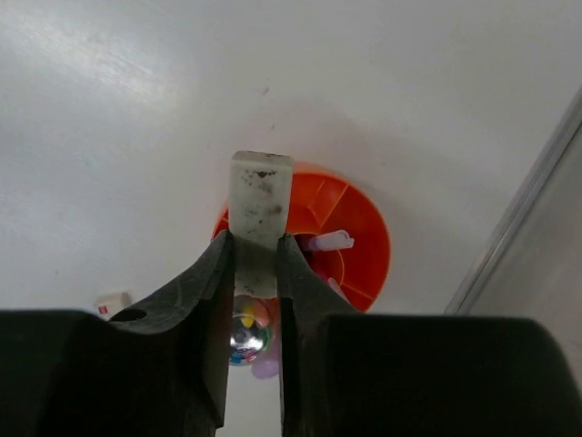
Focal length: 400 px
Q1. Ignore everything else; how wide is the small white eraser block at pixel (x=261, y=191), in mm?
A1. 19 millimetres

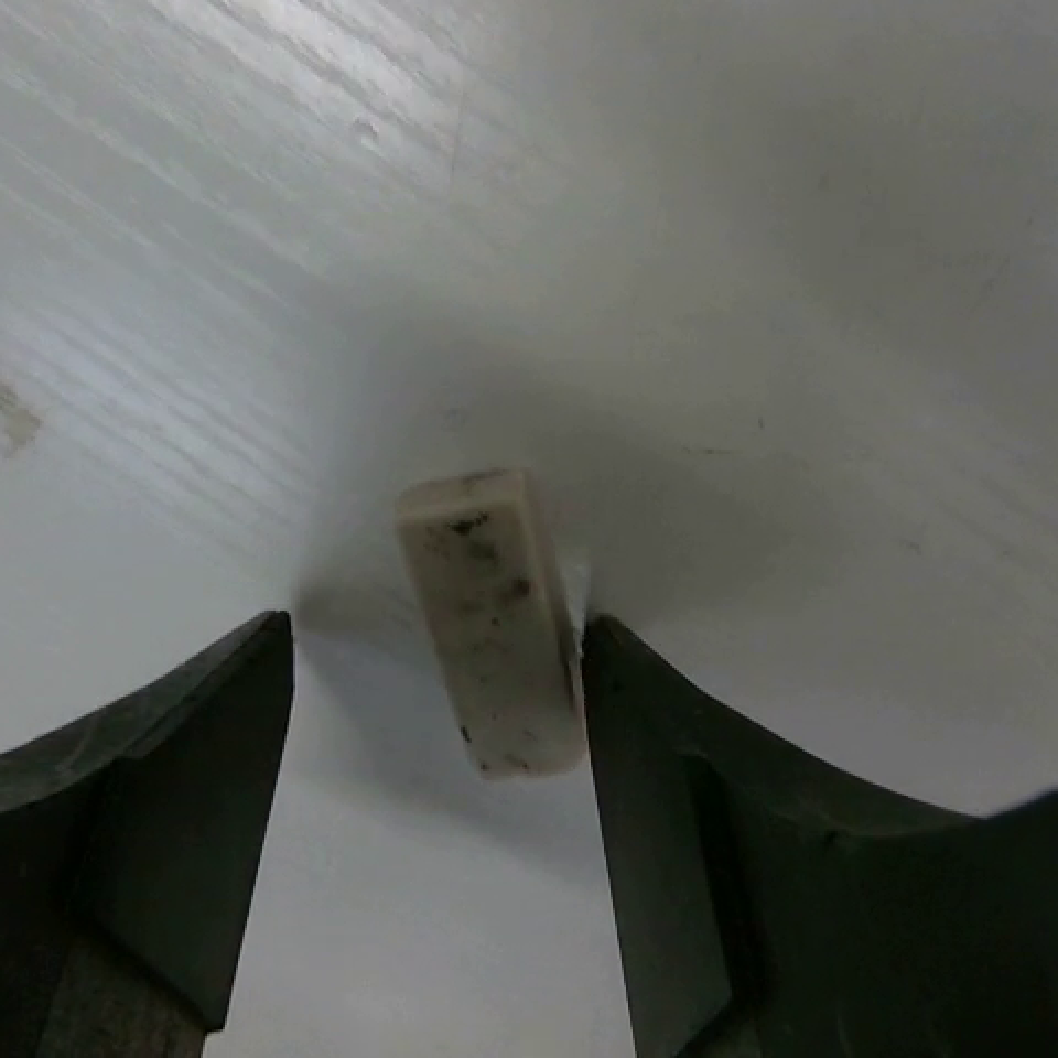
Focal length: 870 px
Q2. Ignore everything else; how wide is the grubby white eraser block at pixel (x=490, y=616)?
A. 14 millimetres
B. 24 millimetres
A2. B

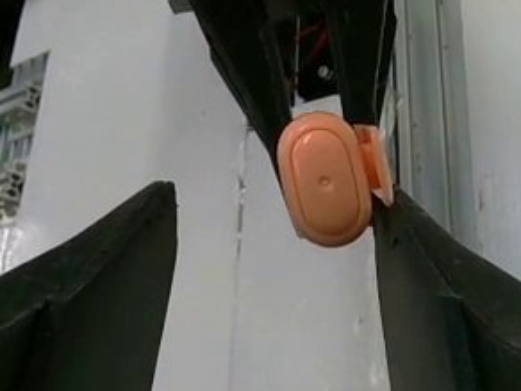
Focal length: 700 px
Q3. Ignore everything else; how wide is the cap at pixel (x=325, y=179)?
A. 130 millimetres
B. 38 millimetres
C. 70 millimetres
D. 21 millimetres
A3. D

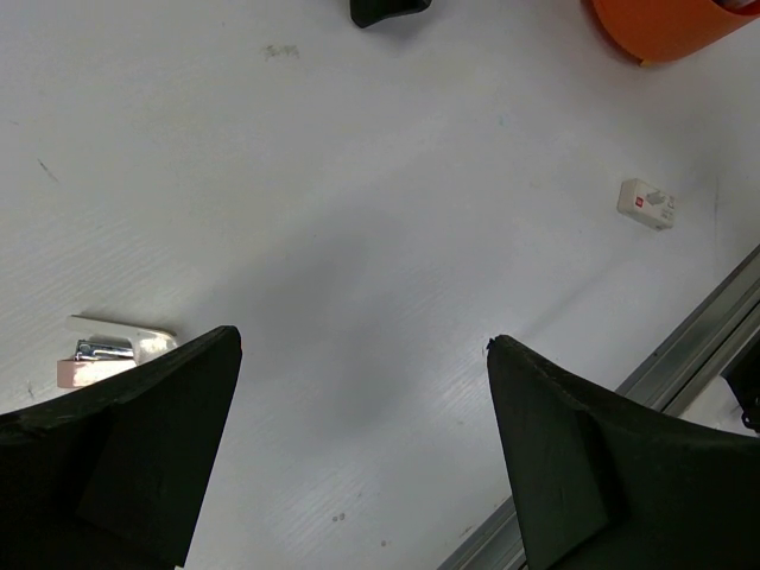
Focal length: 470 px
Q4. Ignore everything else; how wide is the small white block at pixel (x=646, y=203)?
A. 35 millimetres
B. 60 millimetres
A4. A

